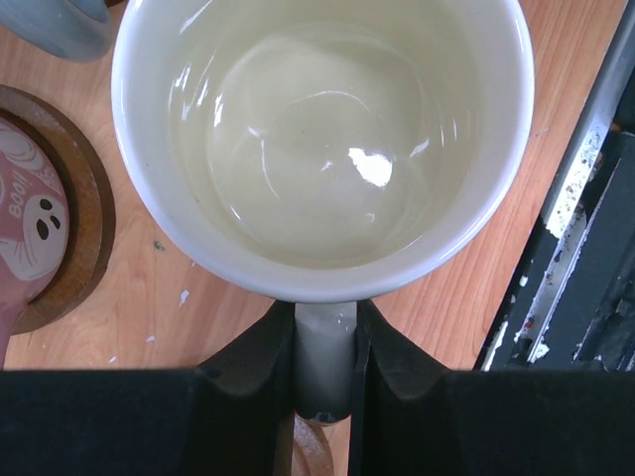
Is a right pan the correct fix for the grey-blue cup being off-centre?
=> no
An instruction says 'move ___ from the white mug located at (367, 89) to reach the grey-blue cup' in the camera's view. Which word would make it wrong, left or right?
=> right
